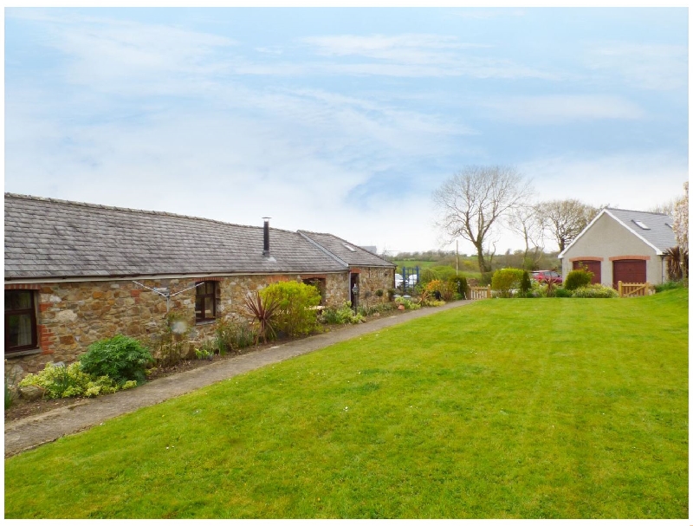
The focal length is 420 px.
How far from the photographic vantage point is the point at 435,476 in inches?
181

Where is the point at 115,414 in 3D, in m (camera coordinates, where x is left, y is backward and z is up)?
(3.93, -7.12, -2.58)

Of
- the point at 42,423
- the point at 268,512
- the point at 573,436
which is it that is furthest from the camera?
the point at 42,423

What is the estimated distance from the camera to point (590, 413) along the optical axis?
6.09 m

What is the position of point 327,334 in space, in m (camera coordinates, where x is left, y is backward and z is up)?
(0.68, -14.72, -2.50)

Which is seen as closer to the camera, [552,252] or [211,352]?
[211,352]

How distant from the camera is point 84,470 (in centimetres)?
497

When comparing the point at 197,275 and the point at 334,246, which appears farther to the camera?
the point at 334,246

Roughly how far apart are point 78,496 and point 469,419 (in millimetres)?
4862

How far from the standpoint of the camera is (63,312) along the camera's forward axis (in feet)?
31.5

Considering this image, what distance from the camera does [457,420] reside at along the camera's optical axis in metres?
5.96

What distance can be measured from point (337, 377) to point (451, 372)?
2259 mm

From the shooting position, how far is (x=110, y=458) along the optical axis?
17.1 ft

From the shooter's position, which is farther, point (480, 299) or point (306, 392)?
point (480, 299)

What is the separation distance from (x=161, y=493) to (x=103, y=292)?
747cm

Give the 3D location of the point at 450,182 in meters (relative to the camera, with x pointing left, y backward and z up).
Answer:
(-9.26, -37.16, 7.15)

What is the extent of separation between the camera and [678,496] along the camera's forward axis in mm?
4129

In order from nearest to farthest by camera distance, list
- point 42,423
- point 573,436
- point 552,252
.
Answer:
point 573,436, point 42,423, point 552,252

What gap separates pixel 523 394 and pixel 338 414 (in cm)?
313

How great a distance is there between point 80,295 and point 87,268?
0.71 meters

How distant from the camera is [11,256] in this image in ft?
30.0

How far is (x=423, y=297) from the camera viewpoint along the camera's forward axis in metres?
23.9

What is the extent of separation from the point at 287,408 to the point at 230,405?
3.24ft
